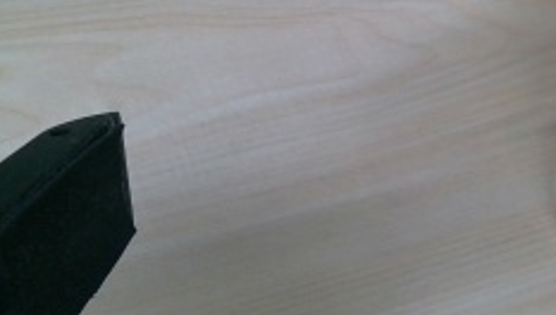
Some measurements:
The surface at 17,20 is less than 8.9 centimeters from camera, true? Return a boolean. false
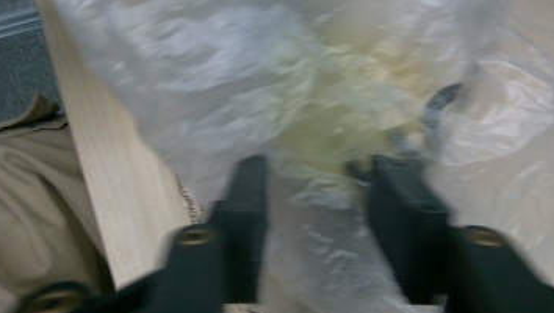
The surface at 122,22 is less than 40 centimeters from camera, true? Return a boolean. true
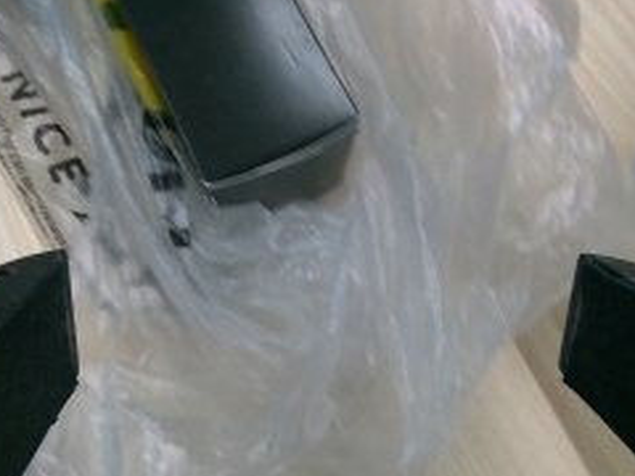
The surface at 342,366 is less than 40 centimeters from camera, true? Return a boolean. true
